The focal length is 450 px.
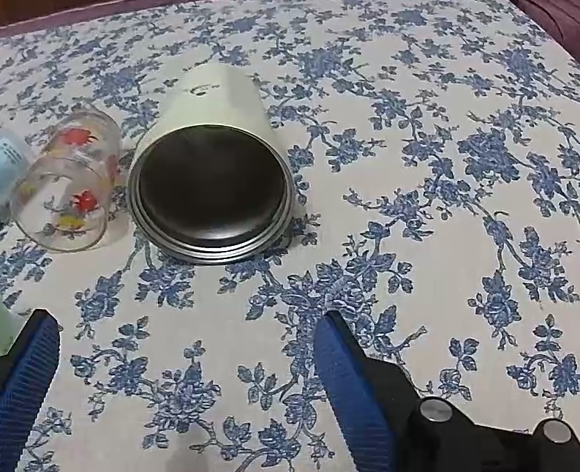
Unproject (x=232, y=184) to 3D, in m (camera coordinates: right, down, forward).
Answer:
(-0.035, -0.032, 0.271)

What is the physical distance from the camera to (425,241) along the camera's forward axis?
0.886 ft

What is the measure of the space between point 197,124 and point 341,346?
0.464 ft

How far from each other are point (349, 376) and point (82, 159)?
232 mm

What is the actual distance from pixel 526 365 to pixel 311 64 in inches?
14.28

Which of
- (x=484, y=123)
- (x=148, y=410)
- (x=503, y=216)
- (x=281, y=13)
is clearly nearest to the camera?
(x=148, y=410)

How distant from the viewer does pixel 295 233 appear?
0.283 m

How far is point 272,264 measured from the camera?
266mm

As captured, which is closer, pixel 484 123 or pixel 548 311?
pixel 548 311

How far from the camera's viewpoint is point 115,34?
59.8 centimetres

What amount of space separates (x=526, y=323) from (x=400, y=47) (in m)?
0.359

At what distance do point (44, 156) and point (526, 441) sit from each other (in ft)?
0.950

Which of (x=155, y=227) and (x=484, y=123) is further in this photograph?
(x=484, y=123)

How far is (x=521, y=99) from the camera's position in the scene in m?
0.383

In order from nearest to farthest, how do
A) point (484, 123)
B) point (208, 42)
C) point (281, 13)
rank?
1. point (484, 123)
2. point (208, 42)
3. point (281, 13)

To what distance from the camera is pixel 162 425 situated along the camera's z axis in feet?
0.644

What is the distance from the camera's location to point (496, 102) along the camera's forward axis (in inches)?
14.96

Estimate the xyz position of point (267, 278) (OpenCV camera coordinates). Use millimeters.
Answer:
(-13, 24, 259)

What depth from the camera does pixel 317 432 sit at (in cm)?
19.3

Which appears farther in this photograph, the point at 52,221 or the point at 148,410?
the point at 52,221

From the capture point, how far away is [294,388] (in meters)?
0.210

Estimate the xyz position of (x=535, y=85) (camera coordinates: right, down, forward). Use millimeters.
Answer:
(263, -144, 398)

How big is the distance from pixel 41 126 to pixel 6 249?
0.187 meters
